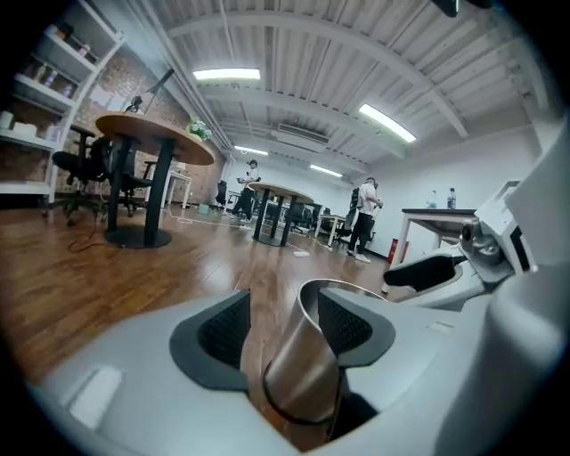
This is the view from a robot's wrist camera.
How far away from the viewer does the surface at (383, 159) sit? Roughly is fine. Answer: Roughly 3.4 metres.
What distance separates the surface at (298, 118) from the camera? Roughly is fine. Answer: Roughly 3.0 metres.
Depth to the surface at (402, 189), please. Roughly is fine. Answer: Roughly 2.7 metres.
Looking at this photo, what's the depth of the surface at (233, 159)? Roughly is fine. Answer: Roughly 5.1 metres.
